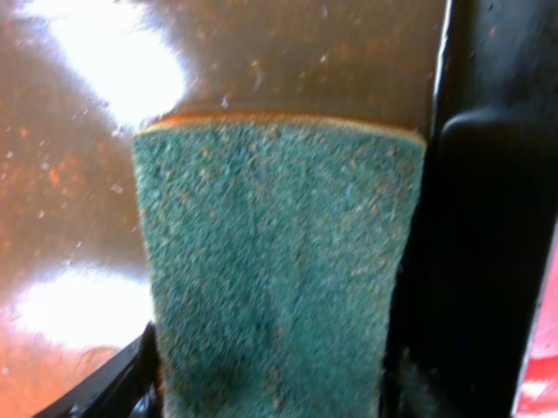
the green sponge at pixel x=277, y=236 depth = 7.9 cm.
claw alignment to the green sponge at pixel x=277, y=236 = Right: 0.1 cm and up: 3.3 cm.
